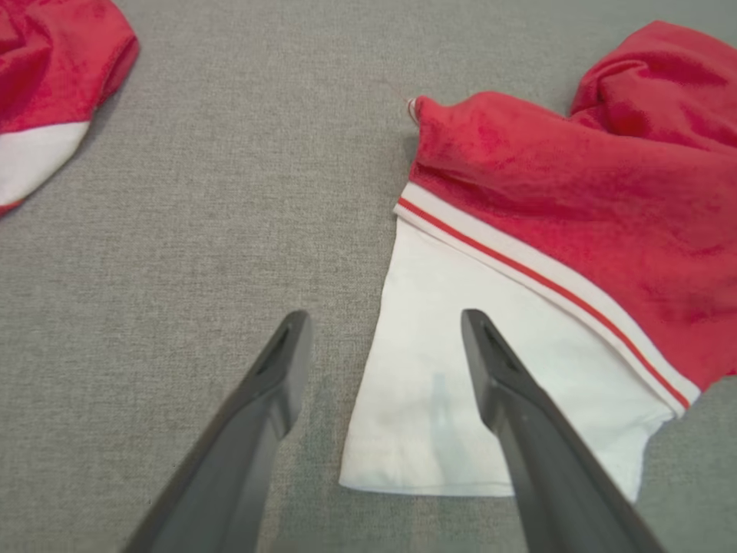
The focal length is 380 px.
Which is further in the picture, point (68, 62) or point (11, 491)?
point (68, 62)

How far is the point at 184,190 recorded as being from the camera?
0.191 m

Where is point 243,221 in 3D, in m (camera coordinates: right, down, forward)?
(-0.059, -0.026, 0.184)

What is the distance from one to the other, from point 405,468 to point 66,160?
0.219m

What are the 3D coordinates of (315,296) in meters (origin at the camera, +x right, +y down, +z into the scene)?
(-0.024, 0.009, 0.171)

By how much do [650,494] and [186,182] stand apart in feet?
0.860

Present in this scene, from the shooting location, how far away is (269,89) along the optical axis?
0.223 meters

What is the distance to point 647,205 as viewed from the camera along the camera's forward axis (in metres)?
0.154

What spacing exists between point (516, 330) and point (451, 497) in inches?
2.93

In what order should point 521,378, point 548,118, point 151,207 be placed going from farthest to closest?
1. point 151,207
2. point 548,118
3. point 521,378

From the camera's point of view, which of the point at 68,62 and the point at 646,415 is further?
the point at 68,62

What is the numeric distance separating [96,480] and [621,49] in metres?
0.336

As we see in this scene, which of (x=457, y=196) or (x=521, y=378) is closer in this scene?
(x=521, y=378)

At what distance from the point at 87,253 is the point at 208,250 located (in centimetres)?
5.4

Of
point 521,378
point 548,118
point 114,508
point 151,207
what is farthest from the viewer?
point 151,207

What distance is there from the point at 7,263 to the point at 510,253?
22.9cm

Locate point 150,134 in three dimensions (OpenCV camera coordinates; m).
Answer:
(-0.114, -0.075, 0.206)

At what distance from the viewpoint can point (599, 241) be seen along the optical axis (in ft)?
0.537

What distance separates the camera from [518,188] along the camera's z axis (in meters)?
0.161

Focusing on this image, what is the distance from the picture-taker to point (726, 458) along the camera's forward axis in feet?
0.508

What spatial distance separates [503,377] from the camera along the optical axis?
0.249 ft

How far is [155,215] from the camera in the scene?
0.185m

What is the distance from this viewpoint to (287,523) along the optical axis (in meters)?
0.138
